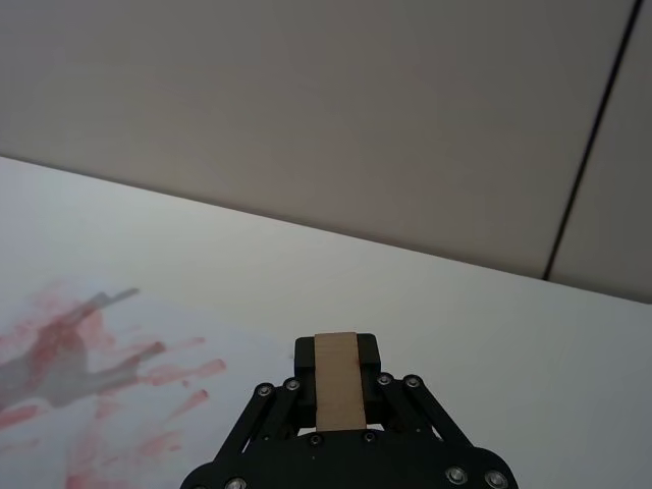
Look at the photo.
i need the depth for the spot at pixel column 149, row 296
~380 mm
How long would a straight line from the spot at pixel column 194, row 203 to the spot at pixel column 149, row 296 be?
~157 mm
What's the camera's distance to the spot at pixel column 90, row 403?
~290 mm
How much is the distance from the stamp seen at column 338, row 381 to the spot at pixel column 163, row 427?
~189 mm
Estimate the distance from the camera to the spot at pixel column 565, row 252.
~333 mm
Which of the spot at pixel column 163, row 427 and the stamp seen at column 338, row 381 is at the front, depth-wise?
The stamp seen at column 338, row 381
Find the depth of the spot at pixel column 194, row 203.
~499 mm
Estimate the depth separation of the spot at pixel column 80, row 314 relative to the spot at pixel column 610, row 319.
~57 mm
